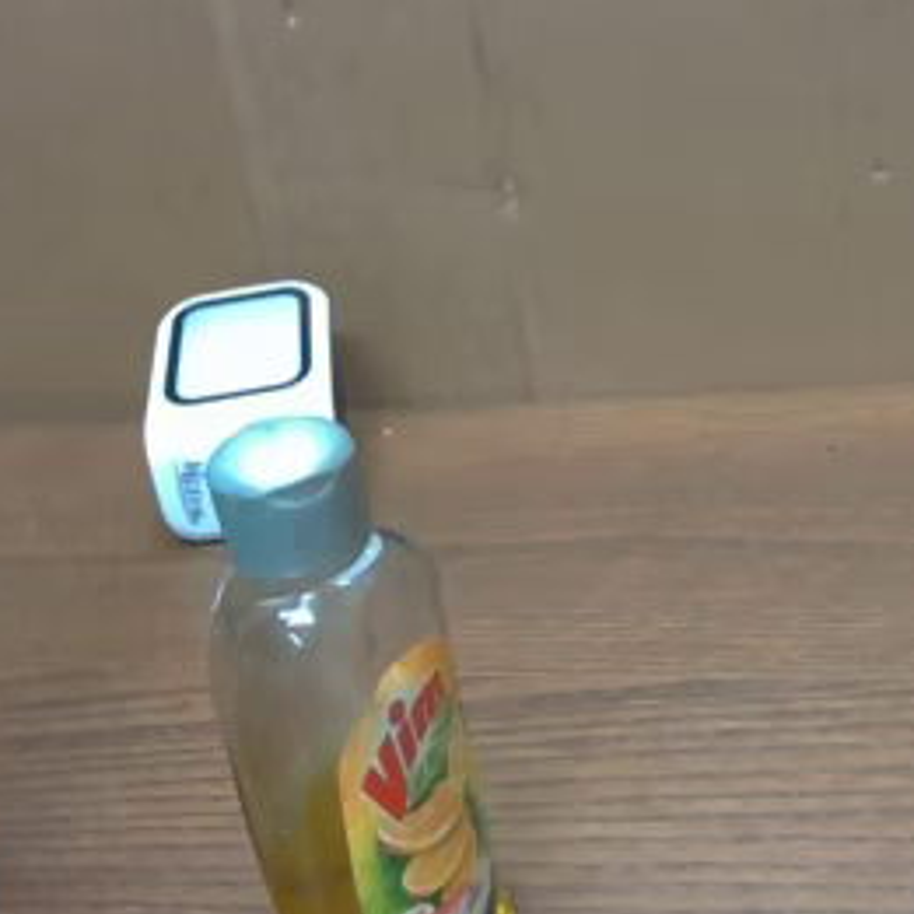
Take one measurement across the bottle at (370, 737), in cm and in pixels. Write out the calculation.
Physical span ≈ 5.2 cm
Opposite edges: (233, 770), (461, 717)
Span in the image = √((461 - 233)² + (770 - 717)²) = 234 px
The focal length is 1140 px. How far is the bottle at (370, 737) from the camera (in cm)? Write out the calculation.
Depth = focal length × physical span / span in the image = 1140 × 5.2 / 234 = 25.3 cm
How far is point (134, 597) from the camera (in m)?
0.511
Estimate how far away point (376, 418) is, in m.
0.663
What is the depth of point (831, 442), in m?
0.559
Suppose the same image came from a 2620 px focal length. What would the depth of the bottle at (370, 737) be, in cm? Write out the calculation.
Depth = focal length × physical span / span in the image = 2620 × 5.2 / 234 = 58.2 cm
